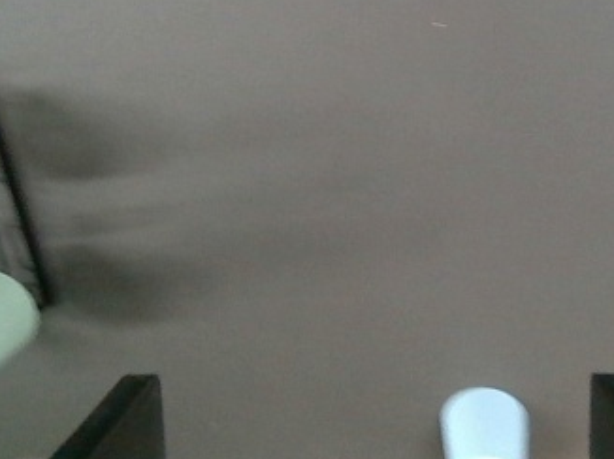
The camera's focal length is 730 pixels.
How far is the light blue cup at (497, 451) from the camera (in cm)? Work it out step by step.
Physical size ≈ 7.4 cm
Endpoints: (443, 451), (528, 451)
Size in the image = 528 − 443 = 85 px
Distance = focal length × physical size / size in the image = 730 × 7.4 / 85 = 63.6 cm
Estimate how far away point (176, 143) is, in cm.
60.3
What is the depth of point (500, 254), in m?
0.63
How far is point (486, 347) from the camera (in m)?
0.66
